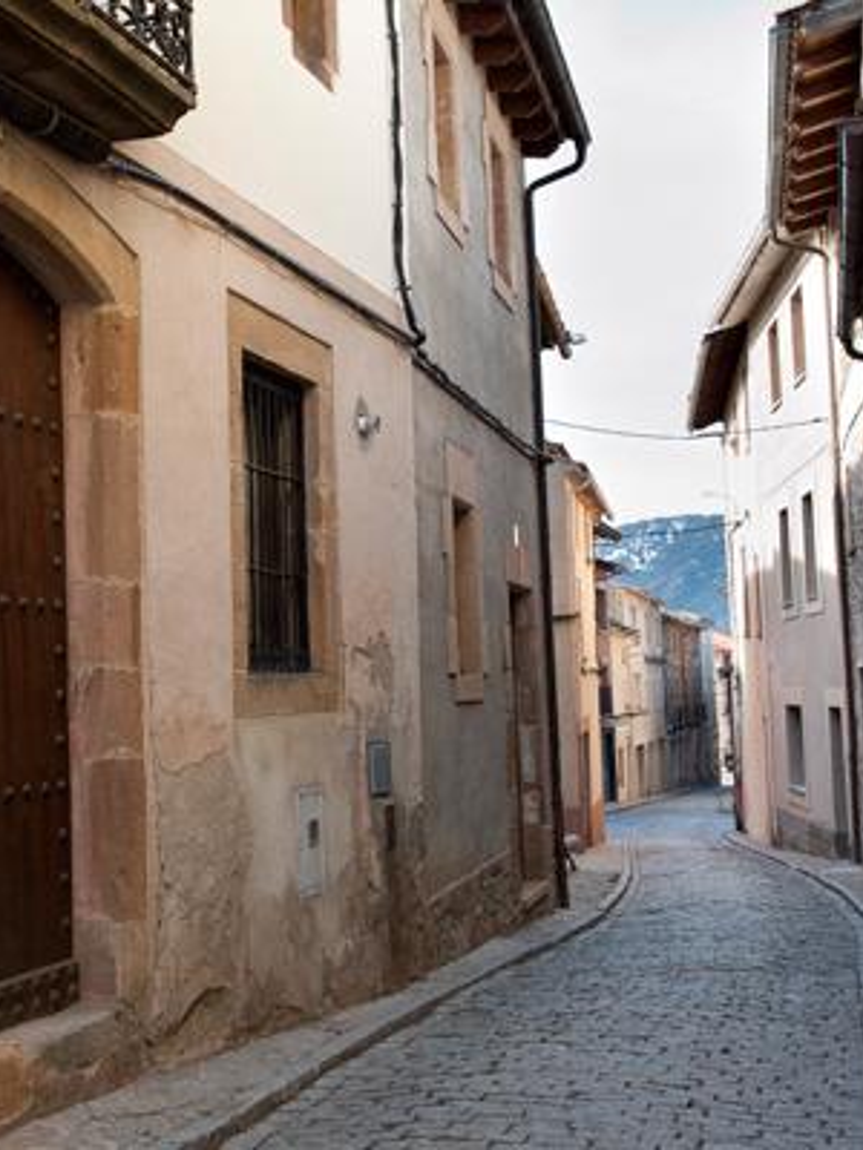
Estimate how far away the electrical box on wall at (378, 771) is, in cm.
890.6
